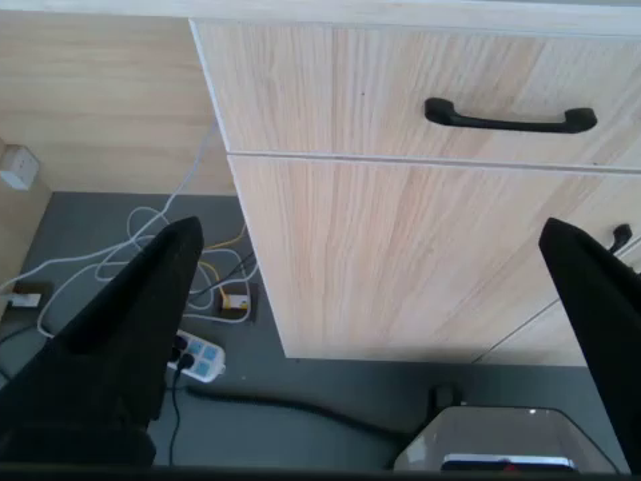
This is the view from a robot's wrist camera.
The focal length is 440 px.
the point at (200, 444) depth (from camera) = 0.914 m
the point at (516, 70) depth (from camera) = 0.296 m
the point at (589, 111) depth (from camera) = 0.319 m
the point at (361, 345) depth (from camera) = 0.863 m
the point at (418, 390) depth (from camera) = 0.960 m
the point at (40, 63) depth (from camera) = 0.852 m
